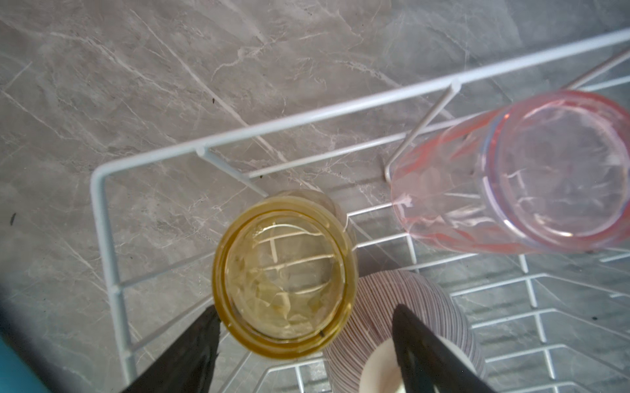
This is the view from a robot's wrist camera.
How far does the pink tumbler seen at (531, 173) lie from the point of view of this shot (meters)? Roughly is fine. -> 0.09 meters.
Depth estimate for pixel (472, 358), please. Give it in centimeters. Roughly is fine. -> 13 centimeters.
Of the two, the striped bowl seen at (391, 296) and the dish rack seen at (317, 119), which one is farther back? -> The striped bowl.
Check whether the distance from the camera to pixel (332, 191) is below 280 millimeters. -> Yep.
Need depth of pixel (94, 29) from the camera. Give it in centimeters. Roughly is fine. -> 23 centimeters.
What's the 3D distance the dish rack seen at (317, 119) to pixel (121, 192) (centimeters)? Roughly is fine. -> 23 centimeters.
